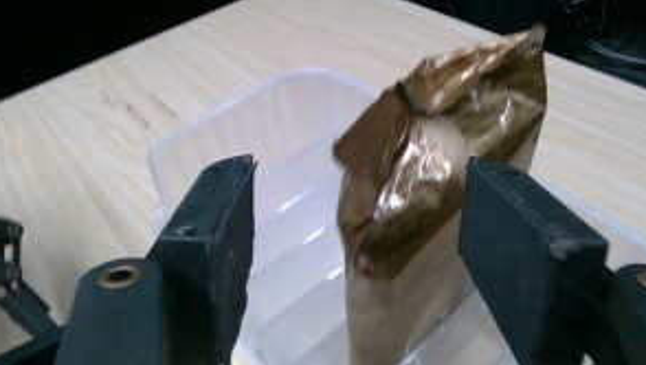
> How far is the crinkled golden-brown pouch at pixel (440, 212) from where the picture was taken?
13.7 centimeters
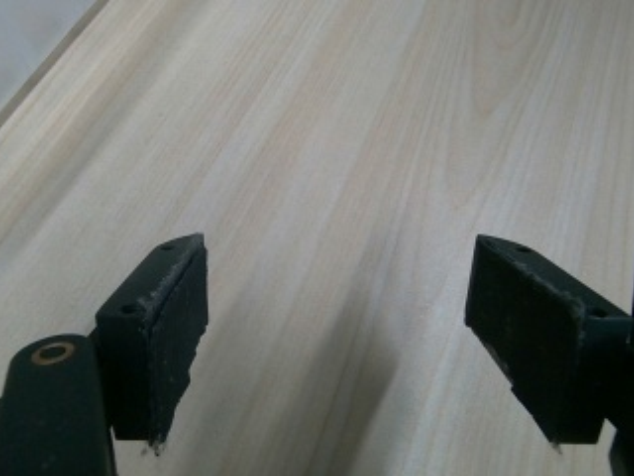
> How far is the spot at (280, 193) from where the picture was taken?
14.1 centimeters
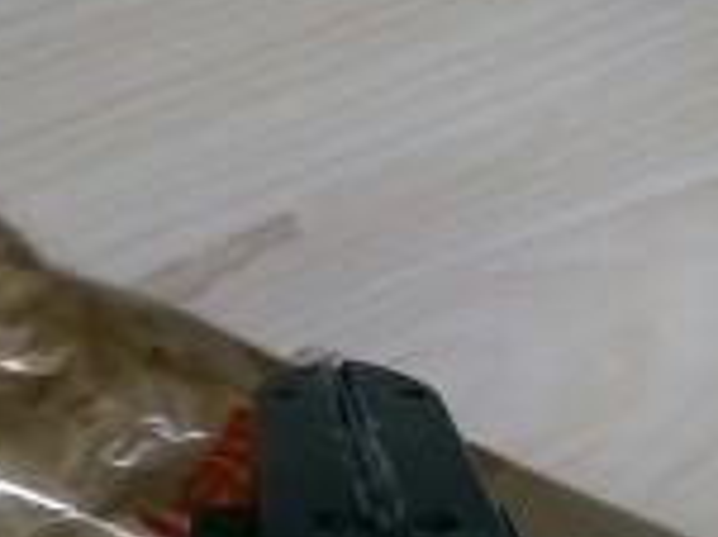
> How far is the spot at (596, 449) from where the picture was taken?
17.4 centimeters
